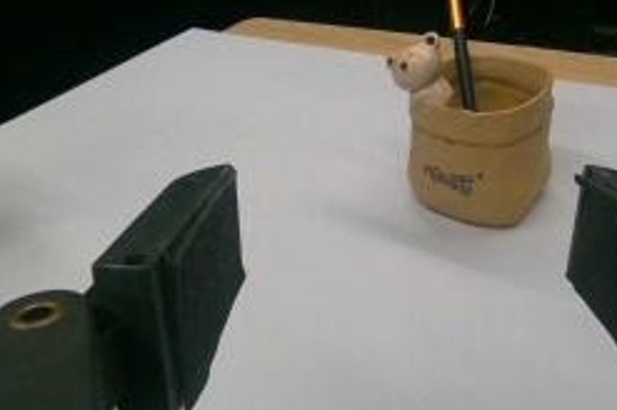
Tell me if the squat tan pot would slide into a 20 cm opening without touching the sides. True or false?
=> True
How far do you reckon the squat tan pot at (480,146) is from the slim dark pencil at (458,31), in centimetres?
=> 8.0 cm
